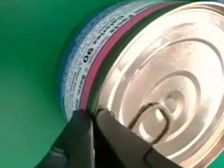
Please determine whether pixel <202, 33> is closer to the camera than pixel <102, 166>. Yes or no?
No.
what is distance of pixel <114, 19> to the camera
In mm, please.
I'd estimate 121mm.
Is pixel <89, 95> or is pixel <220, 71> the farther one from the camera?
Pixel <220, 71> is further.
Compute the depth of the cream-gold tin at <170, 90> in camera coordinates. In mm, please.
The depth is 126mm.
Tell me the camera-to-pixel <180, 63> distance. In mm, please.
Looks like 123mm.
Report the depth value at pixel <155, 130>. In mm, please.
The depth is 129mm.
